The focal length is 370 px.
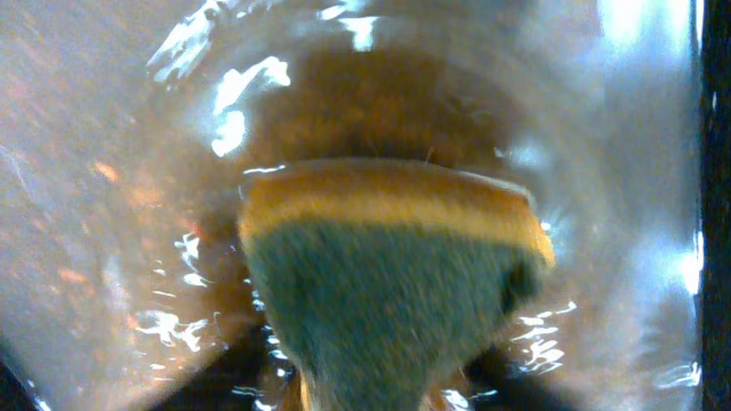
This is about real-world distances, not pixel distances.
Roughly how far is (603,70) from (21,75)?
11.7cm

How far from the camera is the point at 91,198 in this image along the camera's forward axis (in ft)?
0.27

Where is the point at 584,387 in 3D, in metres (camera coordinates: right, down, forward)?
(0.061, 0.051, 0.101)

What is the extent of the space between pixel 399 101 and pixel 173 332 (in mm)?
80

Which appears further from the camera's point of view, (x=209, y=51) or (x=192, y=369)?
(x=192, y=369)

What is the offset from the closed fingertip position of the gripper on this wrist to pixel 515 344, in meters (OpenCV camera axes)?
(0.040, 0.002, 0.001)

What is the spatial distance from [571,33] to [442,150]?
33 millimetres

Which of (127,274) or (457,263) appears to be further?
(127,274)

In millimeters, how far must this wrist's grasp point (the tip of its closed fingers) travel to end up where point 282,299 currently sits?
37

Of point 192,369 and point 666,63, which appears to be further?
point 192,369

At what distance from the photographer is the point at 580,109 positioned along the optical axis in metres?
0.08

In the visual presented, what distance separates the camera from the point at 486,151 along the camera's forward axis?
7.5 centimetres

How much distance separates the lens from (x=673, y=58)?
7.3 centimetres

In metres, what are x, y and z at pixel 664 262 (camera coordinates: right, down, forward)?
(0.073, 0.014, 0.089)

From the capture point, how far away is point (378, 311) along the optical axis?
0.06 metres

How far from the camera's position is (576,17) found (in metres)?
0.07

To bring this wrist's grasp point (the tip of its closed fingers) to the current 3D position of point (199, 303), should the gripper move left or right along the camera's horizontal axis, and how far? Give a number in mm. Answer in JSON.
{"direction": "left", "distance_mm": 39}

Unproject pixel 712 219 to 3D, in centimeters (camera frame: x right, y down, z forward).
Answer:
(8.1, 0.4, 8.5)

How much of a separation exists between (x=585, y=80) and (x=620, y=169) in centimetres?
2.2

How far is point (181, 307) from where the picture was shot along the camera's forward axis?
0.09 metres

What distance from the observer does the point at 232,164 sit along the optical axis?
0.250 feet

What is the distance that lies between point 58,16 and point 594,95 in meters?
0.11

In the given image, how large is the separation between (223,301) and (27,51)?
64mm

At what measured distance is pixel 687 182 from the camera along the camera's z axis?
8.2 centimetres
